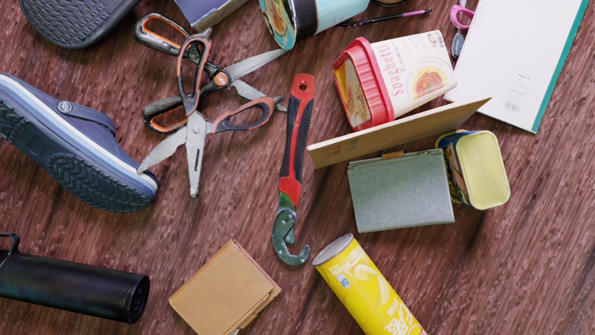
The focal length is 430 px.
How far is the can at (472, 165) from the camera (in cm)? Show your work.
Edge pixels: (460, 129), (485, 210)
Actual size across the line of sight ≈ 11.1 cm
Size in the image = √((485 − 460)² + (210 − 129)²) = 85 px
Depth = focal length × actual size / size in the image = 430 × 11.1 / 85 = 56.2 cm
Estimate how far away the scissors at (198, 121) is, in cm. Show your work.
Edge pixels: (210, 28), (192, 196)
Actual size across the line of sight ≈ 22.4 cm
Size in the image = √((210 − 192)² + (196 − 28)²) = 169 px
Depth = focal length × actual size / size in the image = 430 × 22.4 / 169 = 57.0 cm
